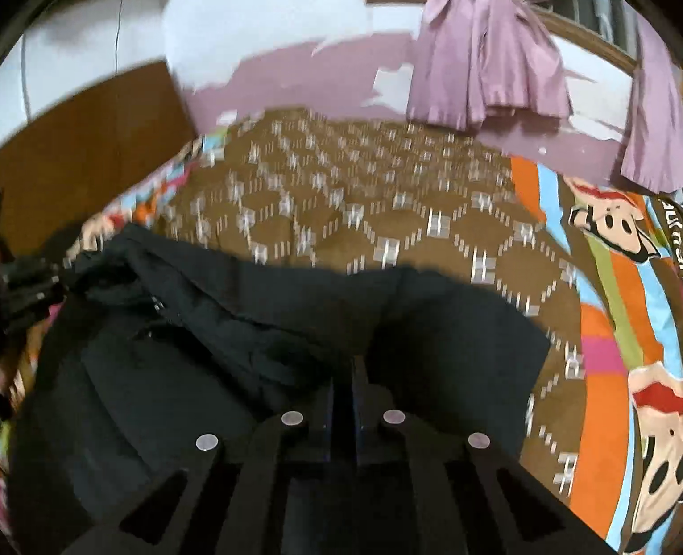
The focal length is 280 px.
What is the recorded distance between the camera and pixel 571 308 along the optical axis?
174mm

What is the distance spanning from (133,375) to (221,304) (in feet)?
0.267

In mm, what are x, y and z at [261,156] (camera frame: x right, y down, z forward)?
(-147, -227, 458)

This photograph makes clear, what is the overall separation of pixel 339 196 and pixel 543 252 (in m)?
0.244

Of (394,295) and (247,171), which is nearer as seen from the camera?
(394,295)

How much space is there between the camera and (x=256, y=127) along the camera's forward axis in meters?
0.546

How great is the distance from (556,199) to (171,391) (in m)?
0.659

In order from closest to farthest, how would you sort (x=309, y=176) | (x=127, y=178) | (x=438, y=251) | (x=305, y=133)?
(x=438, y=251) < (x=309, y=176) < (x=305, y=133) < (x=127, y=178)

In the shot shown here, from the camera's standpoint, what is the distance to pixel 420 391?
5.67 inches

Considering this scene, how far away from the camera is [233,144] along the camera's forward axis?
519 mm

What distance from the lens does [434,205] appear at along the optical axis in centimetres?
28.1

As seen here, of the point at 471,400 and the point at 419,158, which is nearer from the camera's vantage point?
the point at 471,400

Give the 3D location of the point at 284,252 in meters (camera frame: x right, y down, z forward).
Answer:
(-0.059, -0.026, 0.281)

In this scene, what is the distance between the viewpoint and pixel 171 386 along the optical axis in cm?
13.5

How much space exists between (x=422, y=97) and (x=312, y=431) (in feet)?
2.570

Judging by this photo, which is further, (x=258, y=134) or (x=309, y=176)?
(x=258, y=134)

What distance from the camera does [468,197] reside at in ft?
0.914

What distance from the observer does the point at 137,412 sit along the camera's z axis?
112 millimetres

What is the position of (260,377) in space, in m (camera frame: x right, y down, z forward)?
(-0.049, 0.059, 0.150)

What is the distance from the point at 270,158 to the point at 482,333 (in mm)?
442

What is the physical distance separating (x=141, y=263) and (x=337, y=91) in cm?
79.1

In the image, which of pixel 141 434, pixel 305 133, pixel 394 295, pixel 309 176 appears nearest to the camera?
pixel 141 434

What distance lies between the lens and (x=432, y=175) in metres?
0.343
